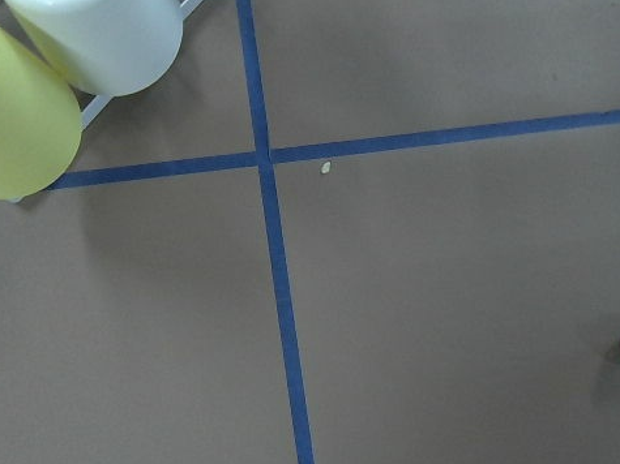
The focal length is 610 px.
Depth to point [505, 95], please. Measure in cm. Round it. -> It's 41 centimeters away.
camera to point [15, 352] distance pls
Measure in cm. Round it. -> It's about 38 centimeters away.
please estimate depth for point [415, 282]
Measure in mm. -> 391 millimeters, roughly.
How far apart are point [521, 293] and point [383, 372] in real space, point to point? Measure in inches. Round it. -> My estimate is 4 inches.
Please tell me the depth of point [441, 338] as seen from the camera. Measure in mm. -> It's 386 millimeters away.
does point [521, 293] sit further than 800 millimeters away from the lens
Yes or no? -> No
